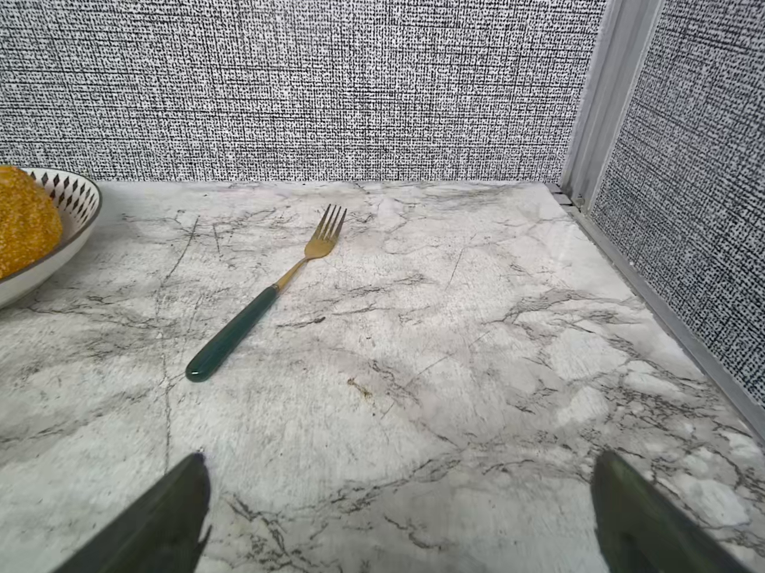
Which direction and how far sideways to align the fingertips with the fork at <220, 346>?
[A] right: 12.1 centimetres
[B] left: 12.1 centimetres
B
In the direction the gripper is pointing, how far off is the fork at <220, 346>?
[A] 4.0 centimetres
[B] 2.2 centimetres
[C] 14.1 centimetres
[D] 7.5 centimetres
C
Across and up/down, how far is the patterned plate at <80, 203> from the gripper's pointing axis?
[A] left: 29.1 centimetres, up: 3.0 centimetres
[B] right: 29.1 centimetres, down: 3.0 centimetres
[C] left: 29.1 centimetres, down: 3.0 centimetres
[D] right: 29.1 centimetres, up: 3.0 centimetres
C
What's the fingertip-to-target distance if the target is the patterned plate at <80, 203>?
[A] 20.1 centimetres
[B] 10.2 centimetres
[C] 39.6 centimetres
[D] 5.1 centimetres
C
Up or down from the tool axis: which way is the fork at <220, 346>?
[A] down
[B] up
A
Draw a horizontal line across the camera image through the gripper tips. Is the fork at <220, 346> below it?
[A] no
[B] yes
A
